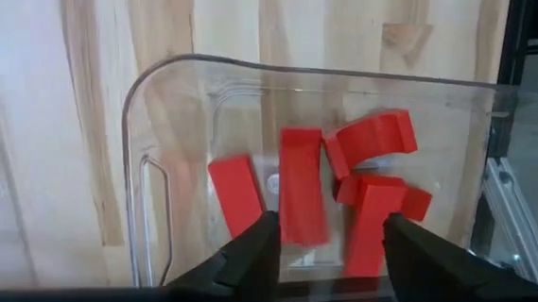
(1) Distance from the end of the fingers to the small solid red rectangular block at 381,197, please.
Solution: 121 mm
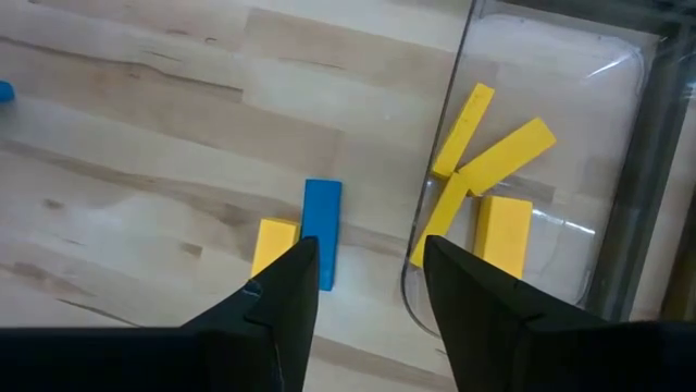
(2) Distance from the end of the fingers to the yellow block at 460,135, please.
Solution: 189 mm
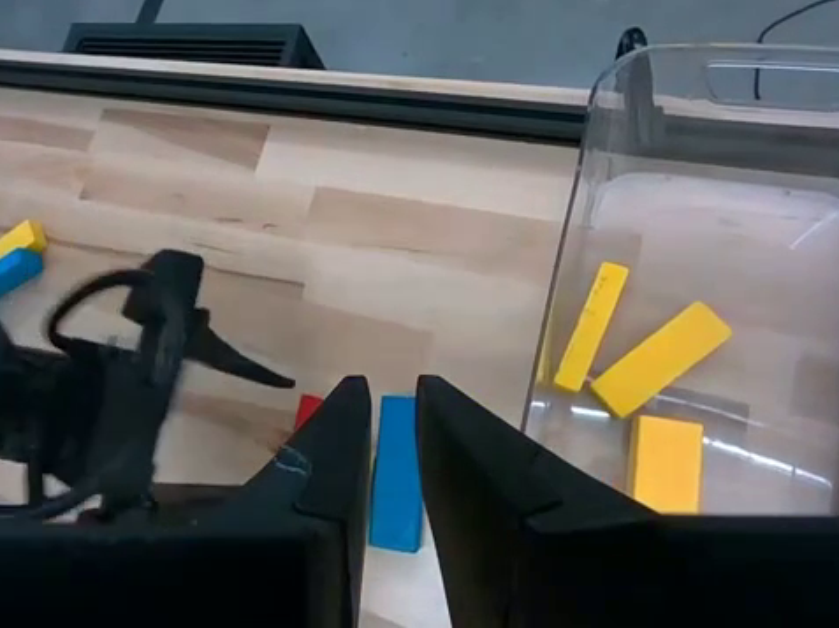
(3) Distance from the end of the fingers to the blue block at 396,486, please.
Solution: 250 mm
